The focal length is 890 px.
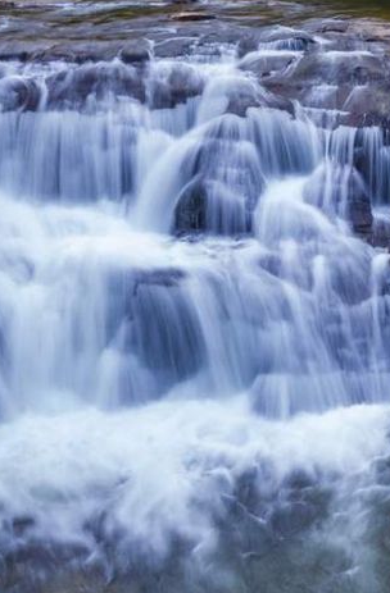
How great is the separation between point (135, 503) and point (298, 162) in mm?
3928

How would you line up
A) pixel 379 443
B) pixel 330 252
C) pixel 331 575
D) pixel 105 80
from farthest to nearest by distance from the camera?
pixel 105 80
pixel 330 252
pixel 379 443
pixel 331 575

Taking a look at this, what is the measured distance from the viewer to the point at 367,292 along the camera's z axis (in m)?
7.63

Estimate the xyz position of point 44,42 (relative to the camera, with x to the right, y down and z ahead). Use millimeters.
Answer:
(-1674, -2820, 10065)

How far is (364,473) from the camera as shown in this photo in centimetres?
621

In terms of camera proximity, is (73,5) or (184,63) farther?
(73,5)

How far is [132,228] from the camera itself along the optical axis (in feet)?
27.9

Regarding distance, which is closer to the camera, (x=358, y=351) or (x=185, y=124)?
(x=358, y=351)

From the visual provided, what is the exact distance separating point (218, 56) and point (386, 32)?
1.92 meters

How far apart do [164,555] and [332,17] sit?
7.76m

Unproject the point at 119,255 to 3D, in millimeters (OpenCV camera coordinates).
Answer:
(-662, -361, 7886)

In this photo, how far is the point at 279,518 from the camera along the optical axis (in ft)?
18.9

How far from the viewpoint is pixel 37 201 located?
29.0ft

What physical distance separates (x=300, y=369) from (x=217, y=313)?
2.78 ft

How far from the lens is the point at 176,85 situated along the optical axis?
29.6 feet

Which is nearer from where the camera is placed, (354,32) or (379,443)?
(379,443)

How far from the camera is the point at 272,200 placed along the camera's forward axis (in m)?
8.20

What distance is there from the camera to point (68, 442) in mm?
6726

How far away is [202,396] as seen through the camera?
733 cm

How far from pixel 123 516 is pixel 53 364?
2006 mm

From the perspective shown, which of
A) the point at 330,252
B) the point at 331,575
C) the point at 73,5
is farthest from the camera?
the point at 73,5

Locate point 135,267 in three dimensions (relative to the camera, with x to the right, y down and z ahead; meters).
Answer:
(-0.52, -0.25, 7.75)

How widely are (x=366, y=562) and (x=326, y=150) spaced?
14.1 ft
